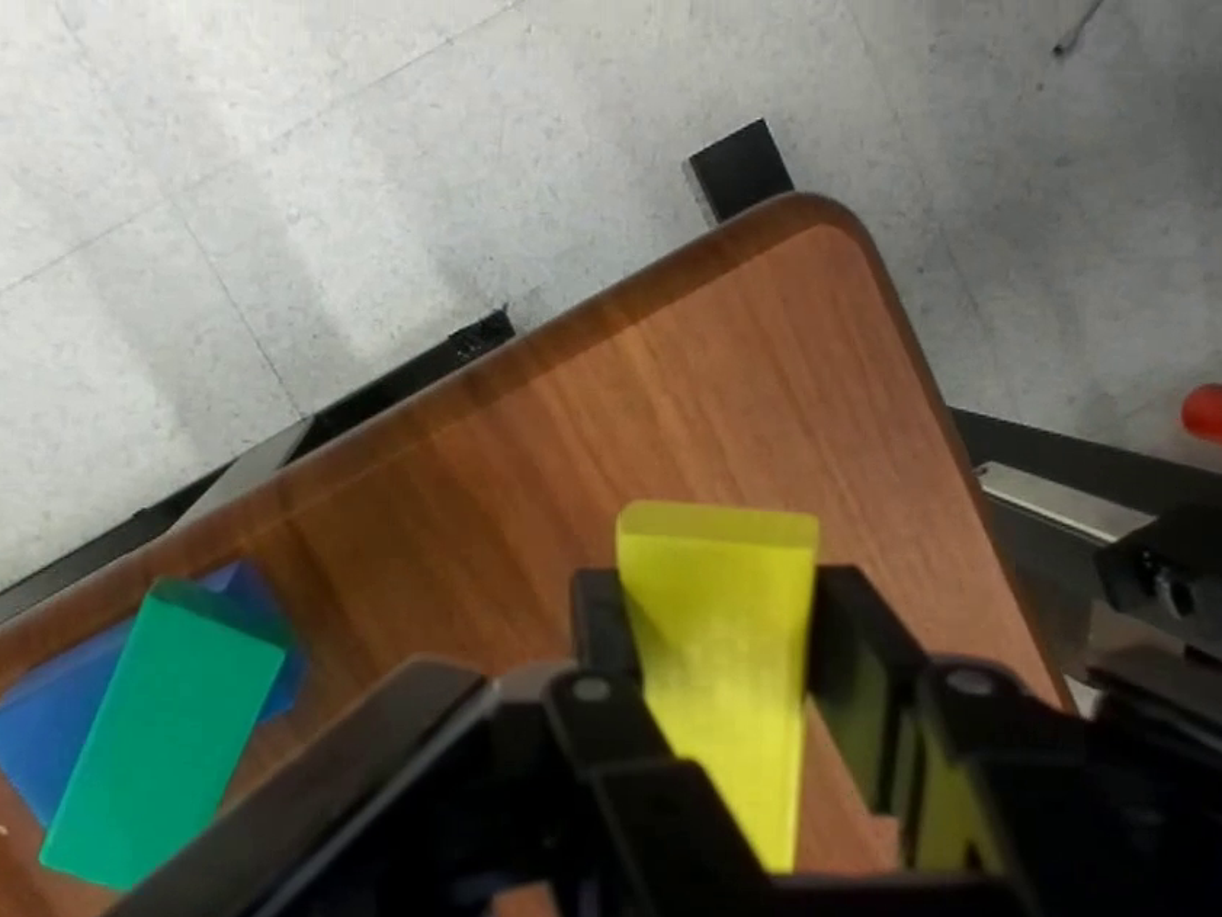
> What's the real length of the green block at (x=192, y=680), longest dimension in inches? Roughly is fine. Don't use digits.
Two inches
> Hey, how wide's the green block at (x=192, y=680) in inches? Roughly is fine. Don't use digits.
One inch
> Give me the range from the camera to the green block at (x=192, y=680). Give it in inches. Roughly is fine. Don't use digits.
Eight inches
> Distance between the green block at (x=192, y=680) and the lime-yellow bar at (x=715, y=564) please
Give it in inches. Roughly is fine. Don't use digits.
Four inches
